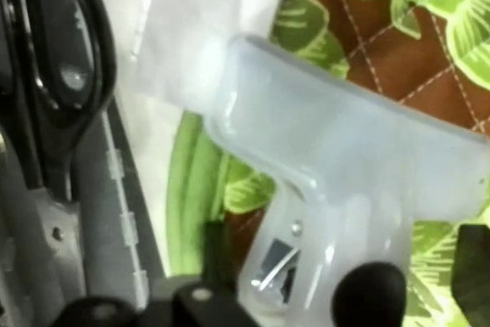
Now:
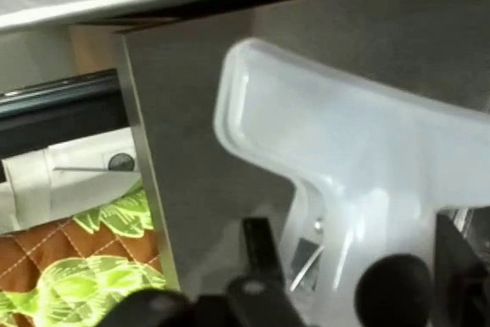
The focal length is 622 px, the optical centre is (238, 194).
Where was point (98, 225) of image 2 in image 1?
out of view
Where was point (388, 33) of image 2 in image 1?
out of view
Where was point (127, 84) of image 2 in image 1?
out of view
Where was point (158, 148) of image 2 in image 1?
out of view
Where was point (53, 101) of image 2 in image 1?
out of view
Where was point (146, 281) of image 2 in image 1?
out of view
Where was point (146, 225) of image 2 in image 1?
out of view
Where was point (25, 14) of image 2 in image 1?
out of view
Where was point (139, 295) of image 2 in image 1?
on the gripper
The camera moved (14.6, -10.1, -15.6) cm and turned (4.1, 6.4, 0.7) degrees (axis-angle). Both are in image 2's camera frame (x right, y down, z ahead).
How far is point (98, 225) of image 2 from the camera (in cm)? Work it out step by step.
In image 1: out of view, so can't triangulate
Estimated depth ~ 33.2 cm
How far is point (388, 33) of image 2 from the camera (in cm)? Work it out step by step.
In image 1: out of view, so can't triangulate
Estimated depth ~ 27.2 cm
